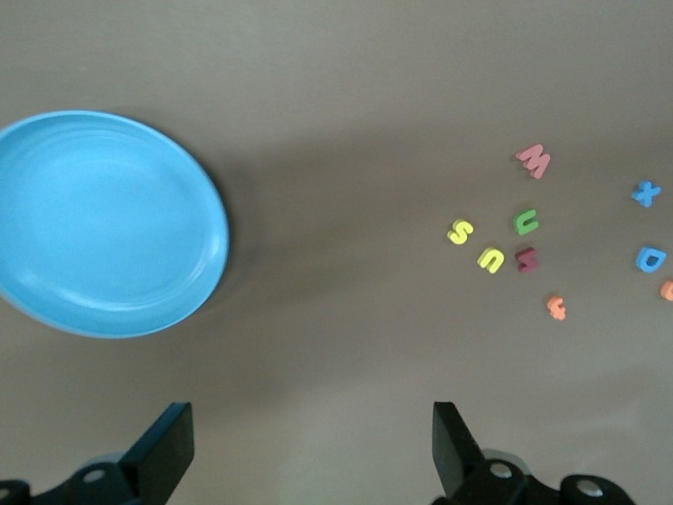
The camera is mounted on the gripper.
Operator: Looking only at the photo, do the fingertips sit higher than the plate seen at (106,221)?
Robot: No.
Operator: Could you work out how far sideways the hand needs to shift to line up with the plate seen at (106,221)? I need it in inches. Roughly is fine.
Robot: Probably 8 in to the left.
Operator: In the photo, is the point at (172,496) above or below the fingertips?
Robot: In the photo, the point at (172,496) is below the fingertips.
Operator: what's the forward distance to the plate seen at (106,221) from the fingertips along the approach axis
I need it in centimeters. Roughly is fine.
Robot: Around 19 cm forward.
